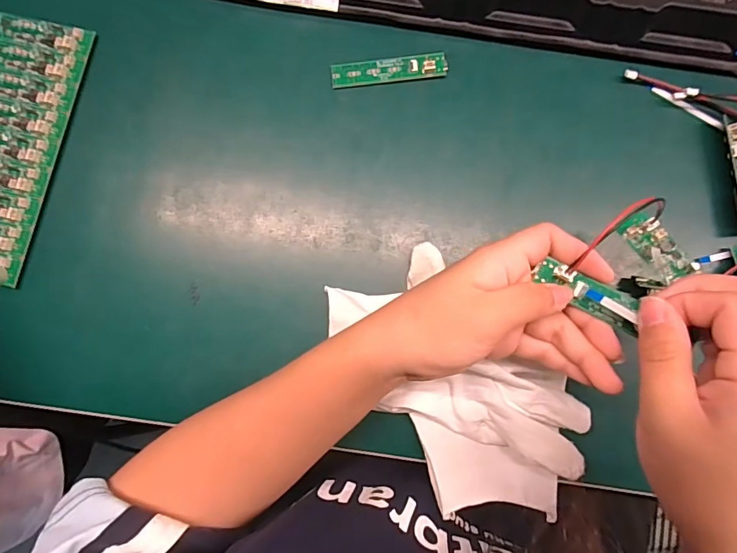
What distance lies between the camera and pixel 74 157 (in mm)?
316

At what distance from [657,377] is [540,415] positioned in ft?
0.33

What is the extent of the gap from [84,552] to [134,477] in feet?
0.16

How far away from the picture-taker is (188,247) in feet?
1.02

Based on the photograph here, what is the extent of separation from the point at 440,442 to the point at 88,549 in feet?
0.66

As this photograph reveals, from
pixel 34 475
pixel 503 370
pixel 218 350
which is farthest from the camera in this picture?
pixel 34 475

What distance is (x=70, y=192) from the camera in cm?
31.3

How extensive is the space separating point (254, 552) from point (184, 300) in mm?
169

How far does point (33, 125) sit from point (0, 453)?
0.34 meters

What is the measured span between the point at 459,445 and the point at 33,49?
0.42 meters

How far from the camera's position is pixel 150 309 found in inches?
12.13

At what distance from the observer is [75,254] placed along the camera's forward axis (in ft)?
1.02

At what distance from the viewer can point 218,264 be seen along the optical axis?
0.31 meters

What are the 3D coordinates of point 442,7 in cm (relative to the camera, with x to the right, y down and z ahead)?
(5.3, -19.1, 30.8)

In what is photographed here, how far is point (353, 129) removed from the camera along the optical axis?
31.6 centimetres

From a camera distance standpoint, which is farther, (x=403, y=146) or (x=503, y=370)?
(x=403, y=146)

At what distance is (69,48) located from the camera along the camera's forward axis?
0.32 m

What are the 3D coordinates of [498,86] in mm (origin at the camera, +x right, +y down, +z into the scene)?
(95, -138, 315)

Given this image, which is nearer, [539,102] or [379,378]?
[379,378]

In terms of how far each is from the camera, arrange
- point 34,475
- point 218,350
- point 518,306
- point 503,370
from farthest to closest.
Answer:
point 34,475 → point 218,350 → point 503,370 → point 518,306

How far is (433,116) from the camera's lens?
317 mm

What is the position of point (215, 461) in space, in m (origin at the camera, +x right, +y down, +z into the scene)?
(-0.085, 0.104, 0.242)
